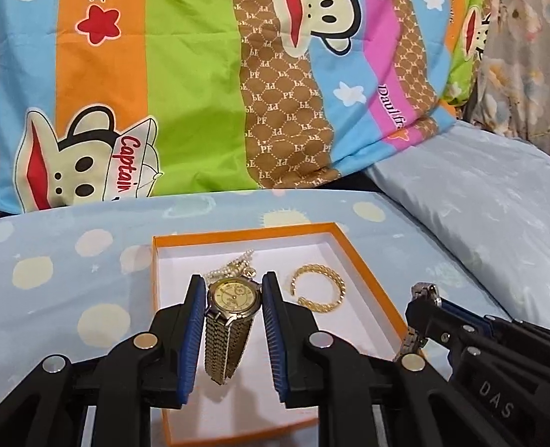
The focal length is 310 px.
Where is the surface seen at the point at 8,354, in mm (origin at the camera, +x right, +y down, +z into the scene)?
(-225, 124, 175)

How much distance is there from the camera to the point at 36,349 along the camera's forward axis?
191mm

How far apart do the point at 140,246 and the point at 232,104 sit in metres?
0.252

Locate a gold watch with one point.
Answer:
[232, 318]

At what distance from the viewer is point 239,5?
41.6 centimetres

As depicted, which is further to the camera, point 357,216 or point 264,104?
point 264,104

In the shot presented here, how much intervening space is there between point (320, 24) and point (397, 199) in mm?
347

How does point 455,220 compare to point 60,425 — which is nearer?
point 60,425

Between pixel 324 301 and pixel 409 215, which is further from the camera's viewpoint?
pixel 409 215

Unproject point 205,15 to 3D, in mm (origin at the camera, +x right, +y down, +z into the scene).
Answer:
(-100, -328, 394)

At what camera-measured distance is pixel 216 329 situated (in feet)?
0.396

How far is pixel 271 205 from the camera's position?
1.385 ft

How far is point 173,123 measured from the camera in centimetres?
39.8

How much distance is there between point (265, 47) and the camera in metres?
0.449

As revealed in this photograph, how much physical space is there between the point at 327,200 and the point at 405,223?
0.127 metres

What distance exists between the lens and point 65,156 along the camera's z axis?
1.084 feet

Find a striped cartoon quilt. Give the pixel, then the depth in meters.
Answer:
(157, 27), 0.368 meters

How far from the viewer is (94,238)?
311 millimetres

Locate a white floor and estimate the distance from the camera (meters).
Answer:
[352, 320], 0.287 meters

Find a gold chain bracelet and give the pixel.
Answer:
(319,287)

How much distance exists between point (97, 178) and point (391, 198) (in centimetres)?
46.1
